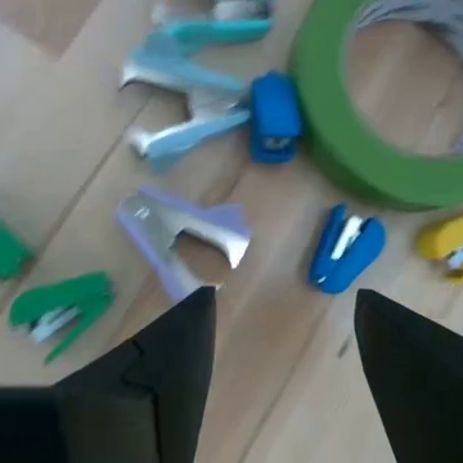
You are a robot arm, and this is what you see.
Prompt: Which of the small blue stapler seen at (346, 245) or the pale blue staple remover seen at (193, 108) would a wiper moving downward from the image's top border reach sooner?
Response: the pale blue staple remover

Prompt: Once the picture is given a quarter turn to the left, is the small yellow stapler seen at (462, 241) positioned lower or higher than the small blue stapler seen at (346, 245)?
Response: higher

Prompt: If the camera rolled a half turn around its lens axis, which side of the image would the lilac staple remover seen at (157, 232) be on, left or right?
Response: right

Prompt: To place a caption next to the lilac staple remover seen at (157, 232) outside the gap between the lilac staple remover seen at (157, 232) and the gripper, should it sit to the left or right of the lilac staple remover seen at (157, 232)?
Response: left

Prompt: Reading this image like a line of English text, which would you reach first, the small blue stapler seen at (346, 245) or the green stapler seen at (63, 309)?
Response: the green stapler

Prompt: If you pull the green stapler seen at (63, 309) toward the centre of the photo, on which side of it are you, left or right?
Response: right

